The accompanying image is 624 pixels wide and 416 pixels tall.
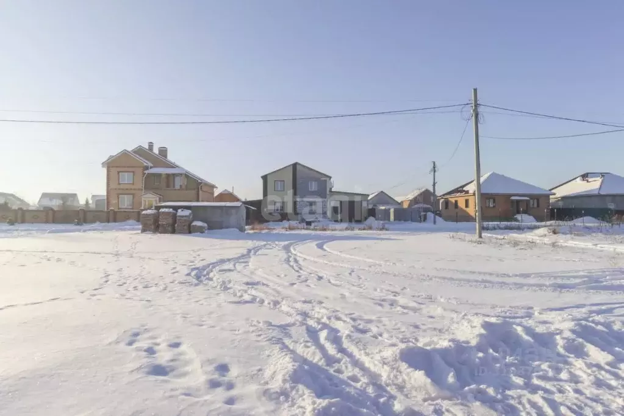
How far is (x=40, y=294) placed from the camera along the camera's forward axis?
6254mm

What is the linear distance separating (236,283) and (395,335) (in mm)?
4035

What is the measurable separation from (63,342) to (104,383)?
3.96 feet

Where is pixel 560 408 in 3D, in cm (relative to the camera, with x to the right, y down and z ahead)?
(185, 149, 294)

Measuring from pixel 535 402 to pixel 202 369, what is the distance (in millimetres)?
2697

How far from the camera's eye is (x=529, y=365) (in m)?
3.65

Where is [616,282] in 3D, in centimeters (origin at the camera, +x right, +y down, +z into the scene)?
(560, 136, 727)

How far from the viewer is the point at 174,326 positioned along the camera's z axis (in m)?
4.66

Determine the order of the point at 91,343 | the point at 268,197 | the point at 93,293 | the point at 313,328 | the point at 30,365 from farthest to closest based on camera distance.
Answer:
the point at 268,197 → the point at 93,293 → the point at 313,328 → the point at 91,343 → the point at 30,365

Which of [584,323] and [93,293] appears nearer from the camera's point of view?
[584,323]

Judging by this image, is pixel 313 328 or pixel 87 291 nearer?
pixel 313 328

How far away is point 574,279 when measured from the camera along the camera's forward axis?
7570 millimetres

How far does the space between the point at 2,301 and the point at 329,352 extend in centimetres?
492

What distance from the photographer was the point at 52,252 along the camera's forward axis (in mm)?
12508

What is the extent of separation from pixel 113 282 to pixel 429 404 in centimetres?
651

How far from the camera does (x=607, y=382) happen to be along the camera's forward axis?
3.31 metres

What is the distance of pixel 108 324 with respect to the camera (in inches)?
182

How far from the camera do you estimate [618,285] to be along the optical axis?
6996 millimetres

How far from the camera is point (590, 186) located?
47.2 m

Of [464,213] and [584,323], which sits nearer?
[584,323]

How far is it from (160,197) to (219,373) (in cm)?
3709

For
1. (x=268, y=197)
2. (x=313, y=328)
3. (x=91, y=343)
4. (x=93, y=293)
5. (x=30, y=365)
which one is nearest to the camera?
(x=30, y=365)

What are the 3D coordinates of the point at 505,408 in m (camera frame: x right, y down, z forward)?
(1.45, 1.50, 2.96)
